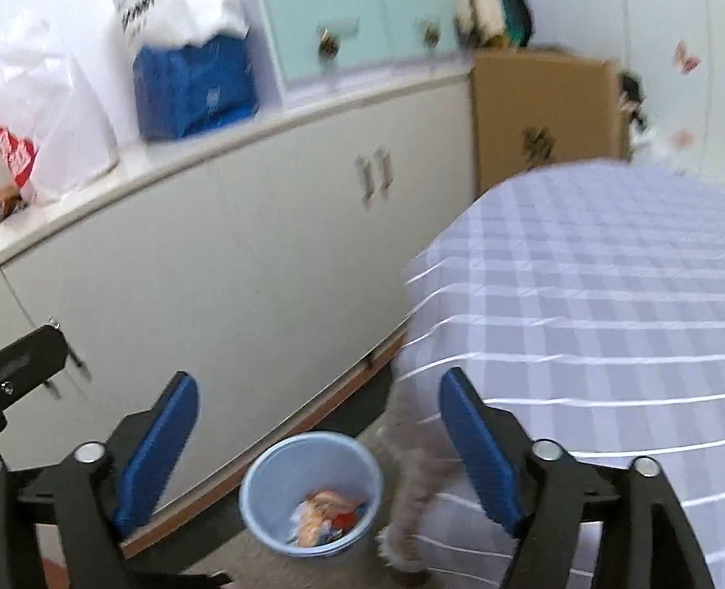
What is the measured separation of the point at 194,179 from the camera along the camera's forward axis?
56.2 centimetres

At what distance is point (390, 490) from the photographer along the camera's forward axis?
0.82 meters

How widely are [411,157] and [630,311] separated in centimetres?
81.9

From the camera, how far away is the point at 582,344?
21.7 cm

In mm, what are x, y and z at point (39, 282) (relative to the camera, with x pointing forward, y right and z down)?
(417, -469, -9)

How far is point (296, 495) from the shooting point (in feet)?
2.48

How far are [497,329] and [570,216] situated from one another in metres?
0.19

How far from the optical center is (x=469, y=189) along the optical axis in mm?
1245

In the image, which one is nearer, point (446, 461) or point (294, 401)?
point (446, 461)

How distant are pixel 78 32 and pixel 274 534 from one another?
1268mm

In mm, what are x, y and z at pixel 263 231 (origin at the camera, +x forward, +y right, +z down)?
(702, -185, -119)

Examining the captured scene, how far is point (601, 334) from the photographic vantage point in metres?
0.22

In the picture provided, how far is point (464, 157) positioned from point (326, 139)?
59.8 centimetres

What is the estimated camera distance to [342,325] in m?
0.98

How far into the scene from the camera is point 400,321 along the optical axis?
1189 mm

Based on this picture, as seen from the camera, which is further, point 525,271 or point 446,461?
point 525,271

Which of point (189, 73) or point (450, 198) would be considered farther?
point (450, 198)

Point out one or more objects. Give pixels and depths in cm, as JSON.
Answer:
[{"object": "checked cloth", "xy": [628, 339], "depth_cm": 21.2}]
